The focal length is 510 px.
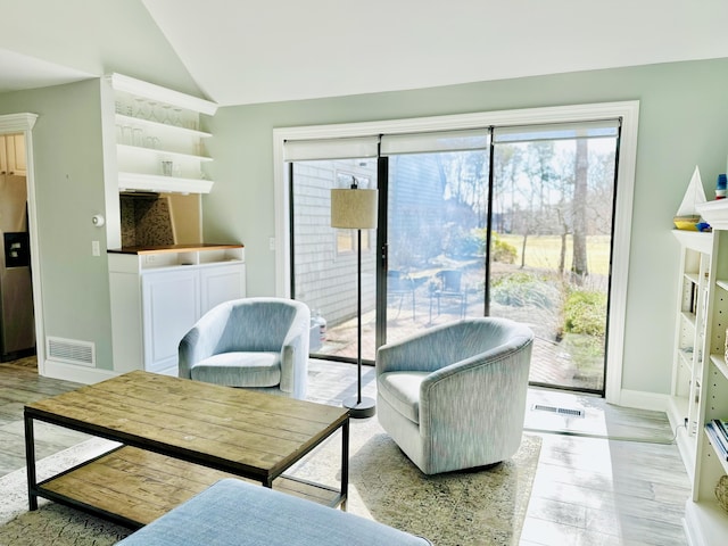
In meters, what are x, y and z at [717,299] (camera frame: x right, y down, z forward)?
(1.42, 0.11, 2.06)

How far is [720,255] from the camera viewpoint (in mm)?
2025

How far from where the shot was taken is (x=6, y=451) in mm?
2900

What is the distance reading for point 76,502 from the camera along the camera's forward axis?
2209 mm

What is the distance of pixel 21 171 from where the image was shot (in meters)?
4.92

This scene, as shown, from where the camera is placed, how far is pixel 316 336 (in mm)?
4805

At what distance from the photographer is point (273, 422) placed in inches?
86.3

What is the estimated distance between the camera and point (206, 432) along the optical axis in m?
2.08

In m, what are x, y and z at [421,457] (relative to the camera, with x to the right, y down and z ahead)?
(0.29, 0.93, 2.57)

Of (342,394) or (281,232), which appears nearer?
(342,394)

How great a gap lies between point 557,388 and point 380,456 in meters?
1.77

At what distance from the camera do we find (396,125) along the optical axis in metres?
4.12

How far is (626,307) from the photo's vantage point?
11.8 ft

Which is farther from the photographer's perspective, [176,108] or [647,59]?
[176,108]

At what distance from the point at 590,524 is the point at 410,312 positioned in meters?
2.34

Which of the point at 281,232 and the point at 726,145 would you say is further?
the point at 281,232

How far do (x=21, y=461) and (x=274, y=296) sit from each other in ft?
7.72

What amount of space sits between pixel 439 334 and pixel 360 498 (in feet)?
3.63

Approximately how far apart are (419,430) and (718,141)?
8.85 ft

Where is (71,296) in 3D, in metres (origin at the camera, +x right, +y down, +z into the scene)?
(-2.37, 0.19, 4.14)

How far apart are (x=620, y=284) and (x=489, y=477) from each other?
1780 millimetres
